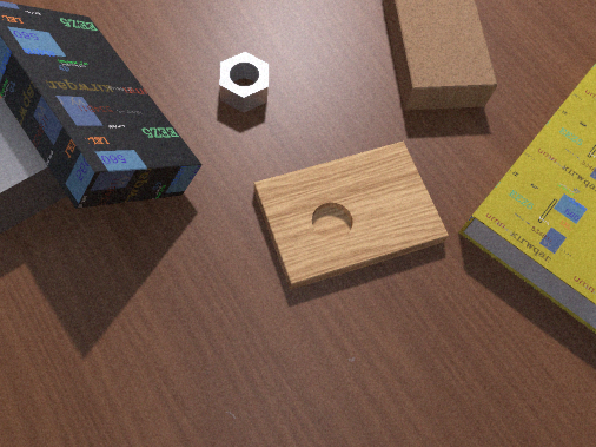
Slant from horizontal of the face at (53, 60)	39°
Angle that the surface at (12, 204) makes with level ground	90°
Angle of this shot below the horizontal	64°
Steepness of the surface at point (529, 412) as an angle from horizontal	0°
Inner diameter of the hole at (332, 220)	25 mm
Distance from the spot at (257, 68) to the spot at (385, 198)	124 mm
